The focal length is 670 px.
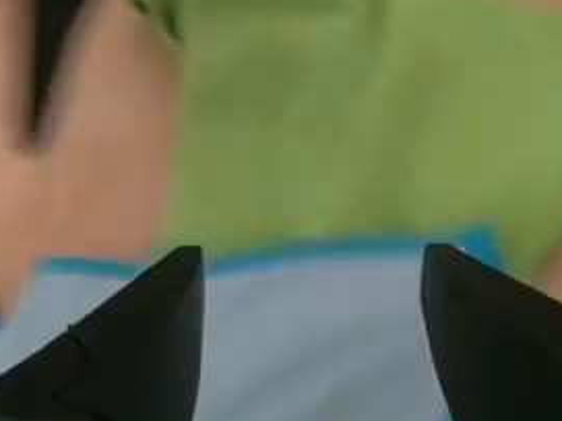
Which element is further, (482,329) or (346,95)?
(346,95)

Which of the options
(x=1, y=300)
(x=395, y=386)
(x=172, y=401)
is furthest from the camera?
(x=1, y=300)

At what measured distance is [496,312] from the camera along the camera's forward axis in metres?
0.082

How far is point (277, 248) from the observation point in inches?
8.83

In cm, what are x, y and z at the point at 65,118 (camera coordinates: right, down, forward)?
(-10.2, -4.3, 30.9)

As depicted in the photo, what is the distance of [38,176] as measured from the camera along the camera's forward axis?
11.60 inches

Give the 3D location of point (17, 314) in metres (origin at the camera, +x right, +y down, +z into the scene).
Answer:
(-0.098, 0.039, 0.248)

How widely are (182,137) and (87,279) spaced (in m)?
0.068

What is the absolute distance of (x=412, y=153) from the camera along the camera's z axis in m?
0.213

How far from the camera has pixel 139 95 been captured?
0.305 meters

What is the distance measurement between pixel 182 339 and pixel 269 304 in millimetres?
130

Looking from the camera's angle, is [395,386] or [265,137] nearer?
[395,386]

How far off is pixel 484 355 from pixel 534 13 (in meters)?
0.208

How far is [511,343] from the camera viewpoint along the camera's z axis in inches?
3.10

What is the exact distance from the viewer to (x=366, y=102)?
0.228 metres

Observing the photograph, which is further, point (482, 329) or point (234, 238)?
point (234, 238)

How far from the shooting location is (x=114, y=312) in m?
0.080

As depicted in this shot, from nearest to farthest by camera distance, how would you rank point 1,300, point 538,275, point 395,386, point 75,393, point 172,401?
point 75,393
point 172,401
point 395,386
point 538,275
point 1,300

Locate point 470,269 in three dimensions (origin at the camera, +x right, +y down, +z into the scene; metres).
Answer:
(0.026, 0.008, 0.096)

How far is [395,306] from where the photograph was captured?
7.95 inches

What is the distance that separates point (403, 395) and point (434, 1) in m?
0.141

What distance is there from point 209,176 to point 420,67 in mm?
87

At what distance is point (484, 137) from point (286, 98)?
0.072m
